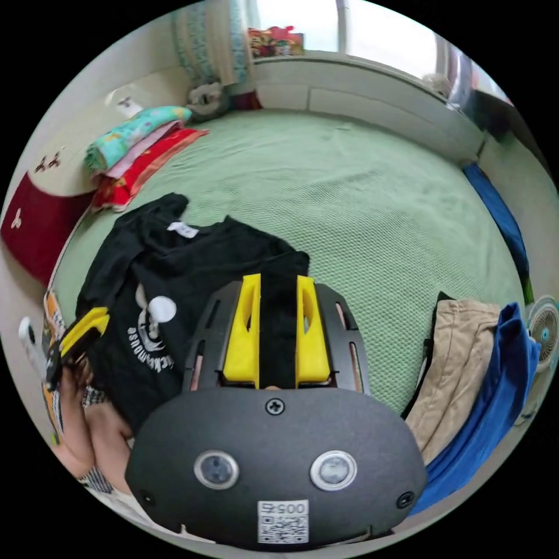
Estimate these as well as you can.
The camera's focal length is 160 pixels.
What's the distance from my viewpoint to the spot at (410, 267)? A rough figure will do. Write numbers in words. Answer: Ten inches
Could you figure out which of the spot at (349, 227) and the spot at (158, 384) is farther away? Answer: The spot at (349, 227)
Estimate the distance from the camera to the spot at (349, 263). A rough figure will do. Write numbers in words. Answer: Eleven inches
What depth would a depth sensor at the camera report for the spot at (378, 383)? A rough figure will do. Write numbers in words. Answer: Seven inches
Give the depth of the spot at (151, 371) relative to the camera. A rough figure will do. Write numbers in words. Answer: Eight inches
Where along the depth axis is the spot at (188, 232), counting from the camera? A rough figure will do. Write numbers in words. Answer: Twelve inches
How long would a straight line from the spot at (349, 263) to the spot at (349, 227) be? A rough figure will do. Write numbers in words. Answer: Three inches
